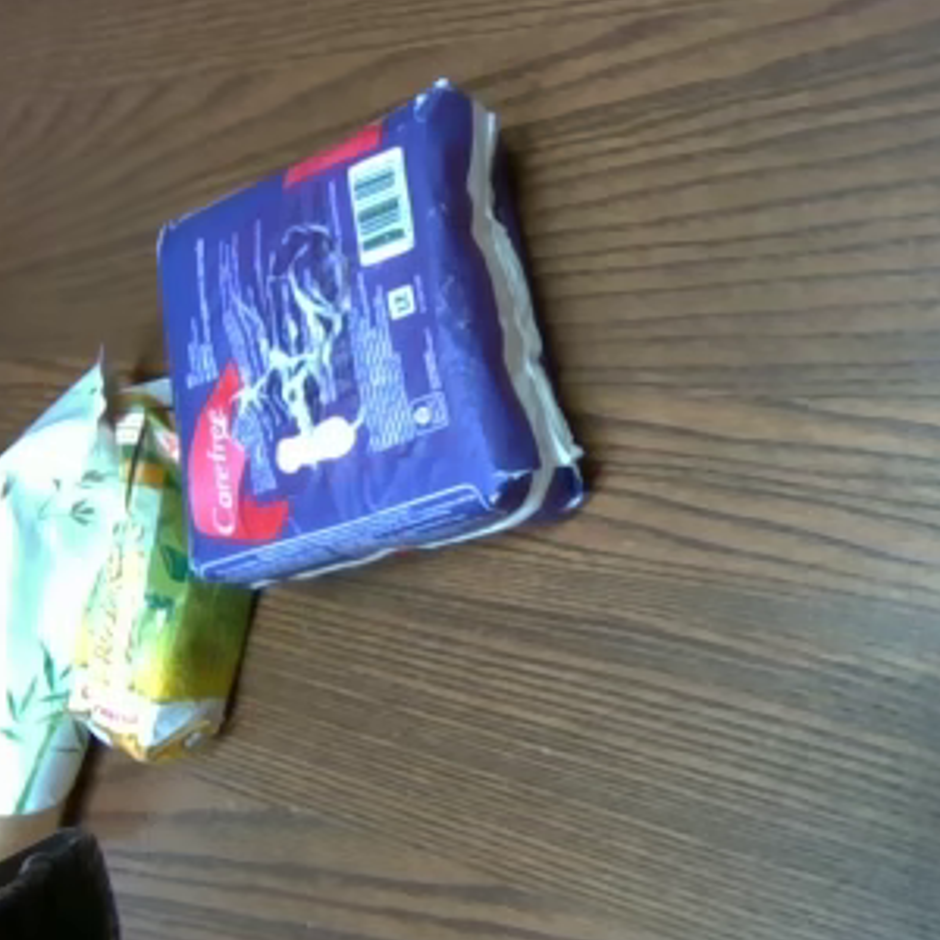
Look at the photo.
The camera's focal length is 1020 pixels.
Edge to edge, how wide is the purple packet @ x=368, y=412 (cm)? about 12.0 cm
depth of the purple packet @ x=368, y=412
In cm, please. about 29.5 cm
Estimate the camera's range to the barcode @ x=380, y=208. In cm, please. about 29.6 cm
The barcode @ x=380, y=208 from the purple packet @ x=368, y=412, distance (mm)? about 60 mm
